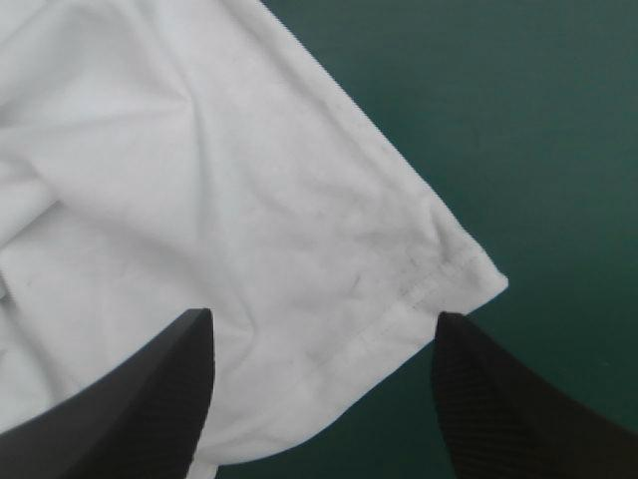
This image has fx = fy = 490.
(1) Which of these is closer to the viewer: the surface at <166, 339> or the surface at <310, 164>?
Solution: The surface at <166, 339>.
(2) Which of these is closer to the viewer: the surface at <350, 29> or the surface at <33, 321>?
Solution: The surface at <350, 29>.
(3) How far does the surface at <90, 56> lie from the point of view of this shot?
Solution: 19.6 cm.
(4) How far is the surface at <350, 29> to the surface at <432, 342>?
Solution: 12.9 cm.
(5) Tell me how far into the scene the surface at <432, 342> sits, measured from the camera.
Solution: 20.5 cm.
